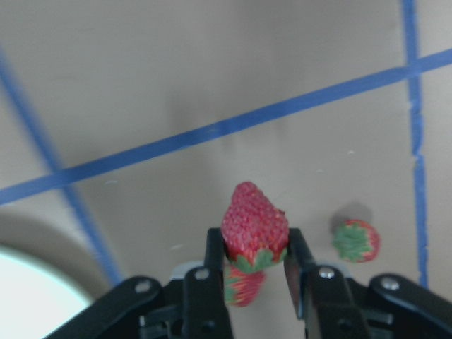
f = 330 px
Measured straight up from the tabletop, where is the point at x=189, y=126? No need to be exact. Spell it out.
zero millimetres
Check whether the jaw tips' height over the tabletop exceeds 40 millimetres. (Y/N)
Y
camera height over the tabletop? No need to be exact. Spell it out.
two hundred one millimetres
